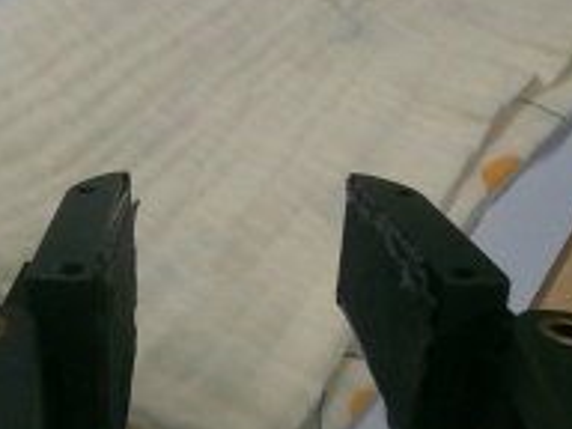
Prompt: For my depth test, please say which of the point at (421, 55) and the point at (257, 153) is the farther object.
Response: point at (421, 55)

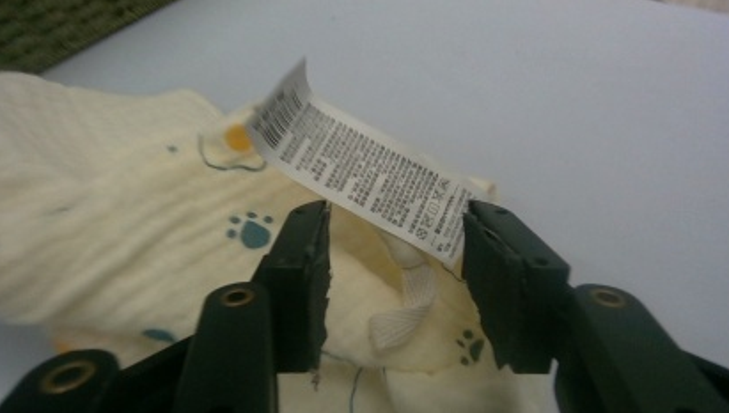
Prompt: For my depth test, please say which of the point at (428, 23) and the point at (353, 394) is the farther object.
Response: point at (428, 23)

